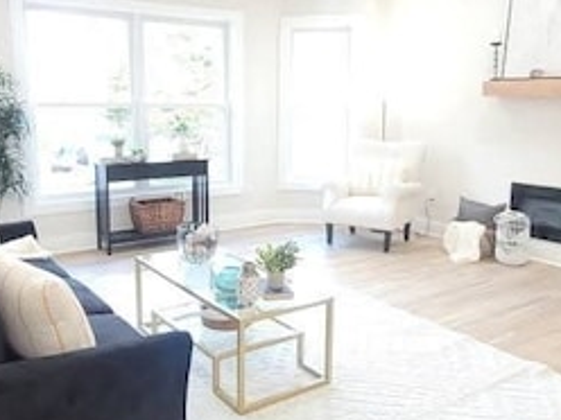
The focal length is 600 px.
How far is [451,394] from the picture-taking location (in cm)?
274

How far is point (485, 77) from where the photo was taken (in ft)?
17.2

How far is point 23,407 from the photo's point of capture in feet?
5.35

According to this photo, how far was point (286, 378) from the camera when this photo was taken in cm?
290

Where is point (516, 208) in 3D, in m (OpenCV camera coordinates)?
(2.05, -0.01, 5.14)

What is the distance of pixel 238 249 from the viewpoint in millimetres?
5269

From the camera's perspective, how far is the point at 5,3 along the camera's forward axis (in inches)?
190

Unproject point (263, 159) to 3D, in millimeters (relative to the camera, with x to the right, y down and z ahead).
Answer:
(-171, -549, 6431)

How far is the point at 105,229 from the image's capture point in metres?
5.23

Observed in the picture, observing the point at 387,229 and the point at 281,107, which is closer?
the point at 387,229

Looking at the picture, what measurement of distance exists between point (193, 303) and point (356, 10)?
387 centimetres

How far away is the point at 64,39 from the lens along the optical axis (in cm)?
525

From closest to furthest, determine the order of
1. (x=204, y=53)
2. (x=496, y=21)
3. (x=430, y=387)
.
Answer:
(x=430, y=387), (x=496, y=21), (x=204, y=53)

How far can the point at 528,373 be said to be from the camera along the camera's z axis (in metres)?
2.93

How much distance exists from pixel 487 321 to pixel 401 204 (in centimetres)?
174

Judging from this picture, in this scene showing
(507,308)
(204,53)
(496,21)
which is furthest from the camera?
(204,53)

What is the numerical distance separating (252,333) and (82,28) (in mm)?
3450

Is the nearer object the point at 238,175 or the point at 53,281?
the point at 53,281

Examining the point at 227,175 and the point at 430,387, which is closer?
the point at 430,387

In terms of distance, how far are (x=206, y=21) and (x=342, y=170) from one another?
2.08m

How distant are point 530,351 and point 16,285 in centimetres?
261

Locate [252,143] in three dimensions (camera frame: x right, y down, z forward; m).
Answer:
(-0.29, -0.71, 6.34)

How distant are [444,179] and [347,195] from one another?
101cm
